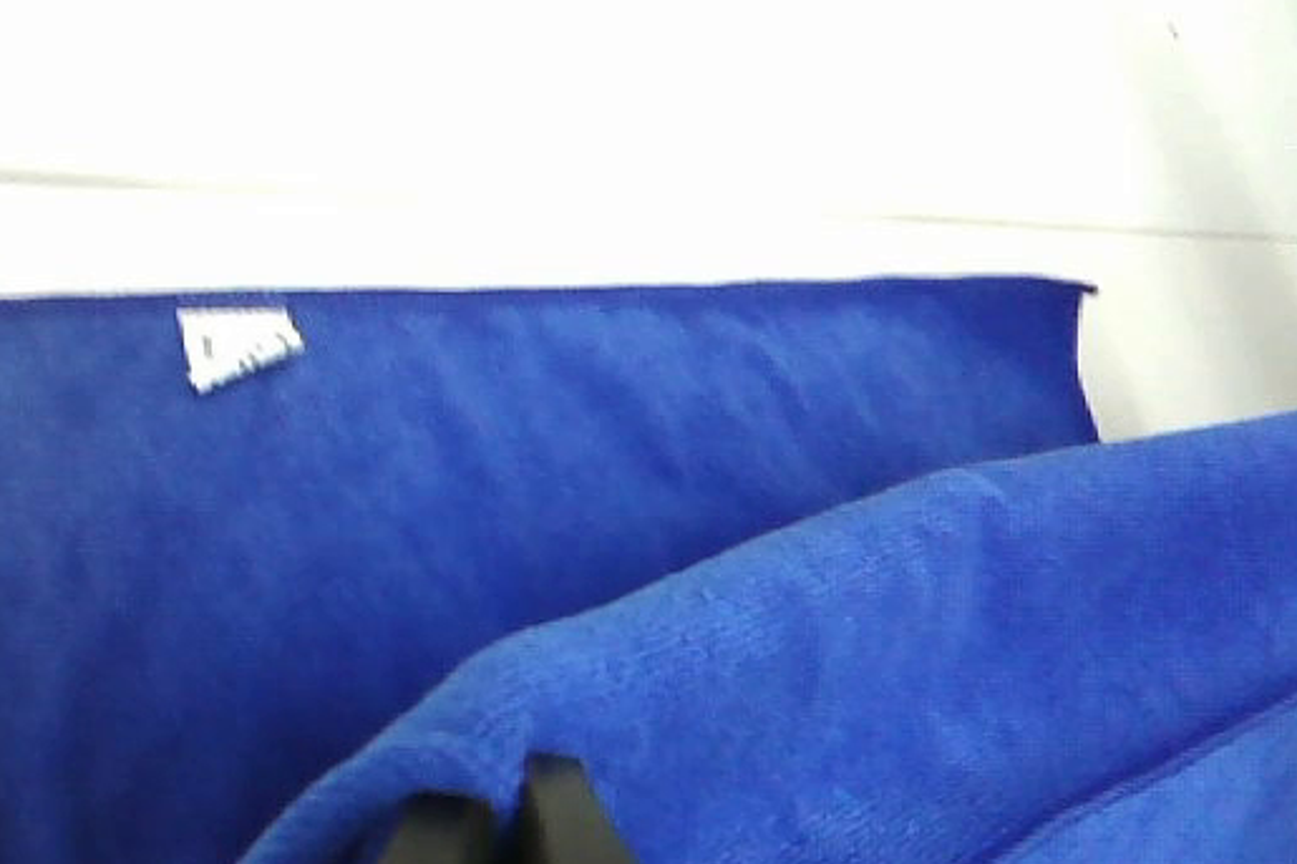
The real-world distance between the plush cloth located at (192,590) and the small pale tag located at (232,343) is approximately 6.0 cm.
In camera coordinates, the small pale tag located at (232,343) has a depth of 28.3 cm.
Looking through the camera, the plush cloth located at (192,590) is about 25.9 cm away.
